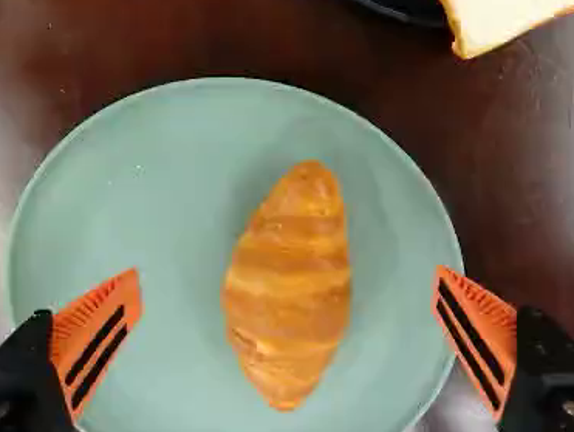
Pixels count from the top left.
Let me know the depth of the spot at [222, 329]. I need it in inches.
8.8 in
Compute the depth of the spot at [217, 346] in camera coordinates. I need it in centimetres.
22.7 cm
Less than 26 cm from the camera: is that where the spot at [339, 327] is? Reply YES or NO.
YES
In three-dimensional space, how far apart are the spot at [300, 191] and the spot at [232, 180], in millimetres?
40 mm
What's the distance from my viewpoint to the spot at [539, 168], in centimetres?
19.9 cm
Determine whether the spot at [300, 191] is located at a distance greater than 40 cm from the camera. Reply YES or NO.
NO
